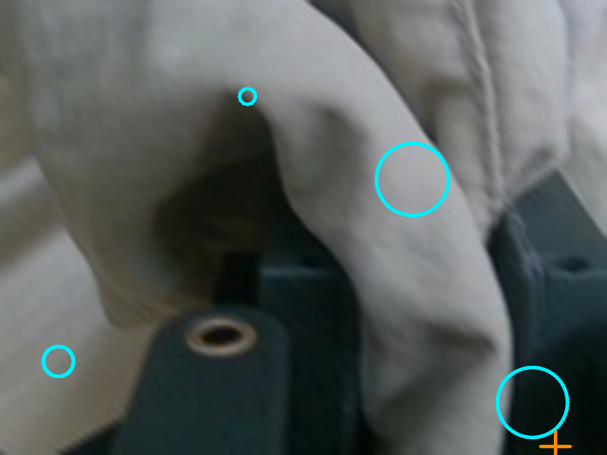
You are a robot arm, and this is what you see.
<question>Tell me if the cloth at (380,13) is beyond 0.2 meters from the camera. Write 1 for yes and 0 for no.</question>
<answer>0</answer>
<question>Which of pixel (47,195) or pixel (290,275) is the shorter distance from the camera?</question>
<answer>Pixel (290,275)</answer>
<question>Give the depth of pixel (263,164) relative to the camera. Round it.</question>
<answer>Roughly 0.09 meters</answer>
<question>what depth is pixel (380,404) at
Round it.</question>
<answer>Roughly 0.08 meters</answer>
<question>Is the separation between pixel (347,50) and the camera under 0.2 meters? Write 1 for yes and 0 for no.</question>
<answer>1</answer>
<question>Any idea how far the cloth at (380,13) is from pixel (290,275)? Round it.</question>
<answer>Roughly 0.03 meters</answer>
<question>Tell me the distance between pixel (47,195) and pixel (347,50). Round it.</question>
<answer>Roughly 0.14 meters</answer>
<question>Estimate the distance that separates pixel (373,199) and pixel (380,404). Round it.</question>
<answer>Roughly 0.02 meters</answer>
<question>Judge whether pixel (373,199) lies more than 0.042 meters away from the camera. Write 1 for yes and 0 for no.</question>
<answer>1</answer>
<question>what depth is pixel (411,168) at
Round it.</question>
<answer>Roughly 0.08 meters</answer>
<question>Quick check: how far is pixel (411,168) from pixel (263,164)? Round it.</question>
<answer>Roughly 0.02 meters</answer>
